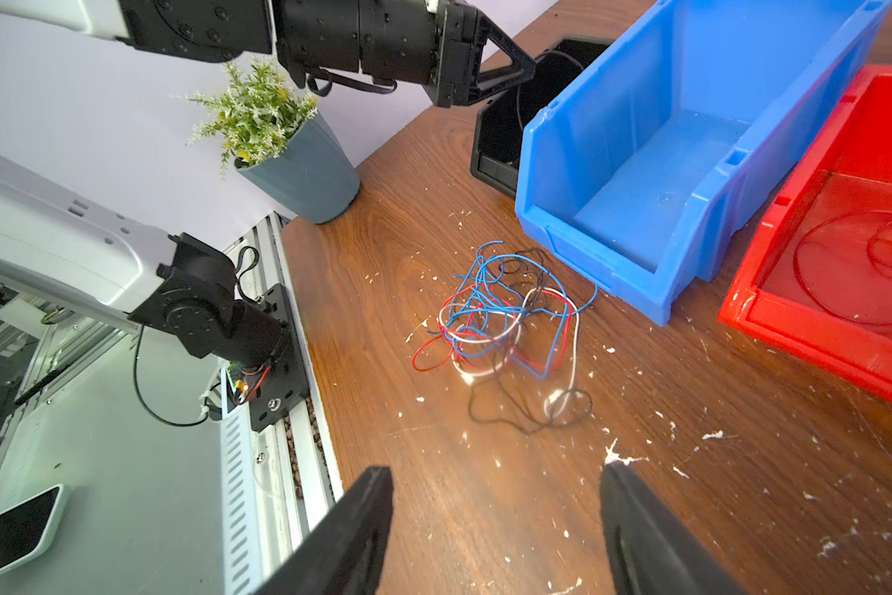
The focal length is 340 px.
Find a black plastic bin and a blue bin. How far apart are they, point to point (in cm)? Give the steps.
Black plastic bin: at (504, 115), depth ≈ 40.9 cm
Blue bin: at (658, 151), depth ≈ 37.2 cm
Gap across the image ≈ 17.2 cm
Depth gap = 40.9 − 37.2 = 3.7 cm
Straight-line distance = √(gap across the image² + depth gap²) = √(17.2² + 3.7²) = 17.6 cm
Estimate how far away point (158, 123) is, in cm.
49.7
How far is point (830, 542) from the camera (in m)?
0.183
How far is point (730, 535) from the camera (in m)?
0.199
